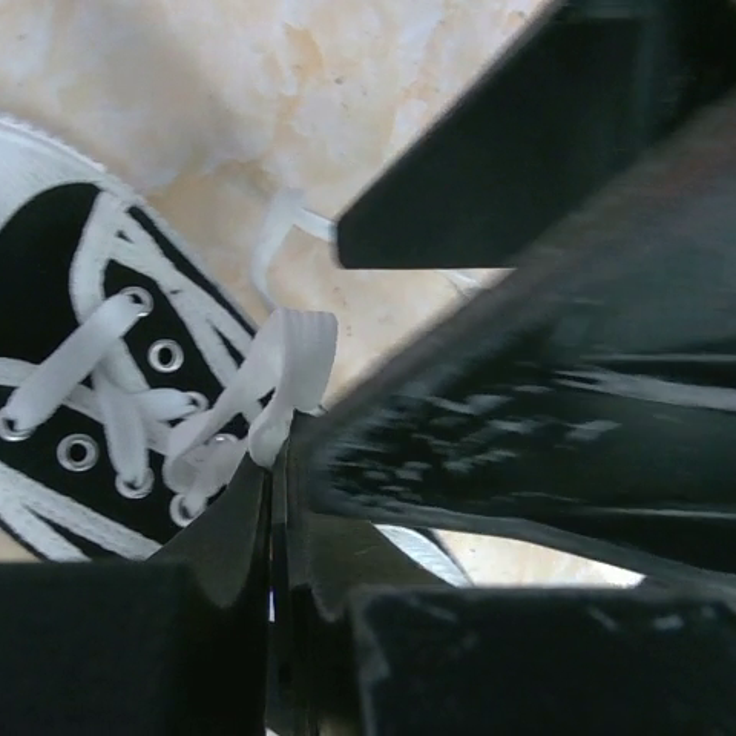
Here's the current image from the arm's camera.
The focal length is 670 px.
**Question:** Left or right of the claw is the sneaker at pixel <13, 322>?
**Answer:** left

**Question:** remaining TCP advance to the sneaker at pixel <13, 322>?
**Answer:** 0.029 meters

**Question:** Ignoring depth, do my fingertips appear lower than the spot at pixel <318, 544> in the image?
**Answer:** no

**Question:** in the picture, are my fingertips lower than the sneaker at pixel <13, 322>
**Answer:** yes

